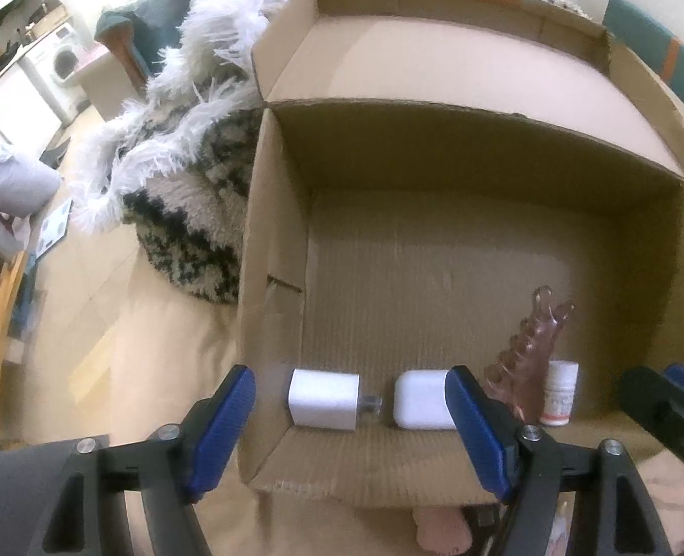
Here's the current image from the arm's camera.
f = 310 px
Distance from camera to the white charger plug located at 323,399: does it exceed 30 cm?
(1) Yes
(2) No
2
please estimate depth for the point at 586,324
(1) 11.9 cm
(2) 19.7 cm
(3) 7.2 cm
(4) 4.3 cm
2
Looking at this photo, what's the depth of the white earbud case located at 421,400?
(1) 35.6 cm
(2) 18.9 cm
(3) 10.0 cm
2
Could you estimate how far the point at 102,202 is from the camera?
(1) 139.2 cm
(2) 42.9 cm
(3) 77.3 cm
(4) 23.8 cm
4
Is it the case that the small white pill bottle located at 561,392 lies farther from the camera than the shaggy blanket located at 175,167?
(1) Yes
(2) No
2
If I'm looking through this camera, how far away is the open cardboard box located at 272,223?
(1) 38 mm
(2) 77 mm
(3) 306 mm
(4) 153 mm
4
